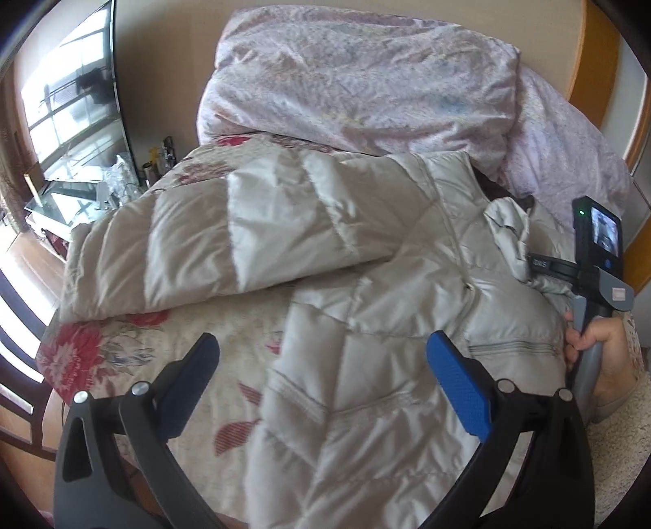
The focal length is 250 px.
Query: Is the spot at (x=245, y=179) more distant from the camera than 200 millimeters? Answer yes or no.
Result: Yes.
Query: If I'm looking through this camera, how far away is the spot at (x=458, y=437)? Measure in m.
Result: 0.123 meters.
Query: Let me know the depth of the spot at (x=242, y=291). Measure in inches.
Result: 7.6 inches.
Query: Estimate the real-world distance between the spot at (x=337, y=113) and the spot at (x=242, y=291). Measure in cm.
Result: 34.5 centimeters.
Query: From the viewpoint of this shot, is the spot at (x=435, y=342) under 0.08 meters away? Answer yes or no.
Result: No.
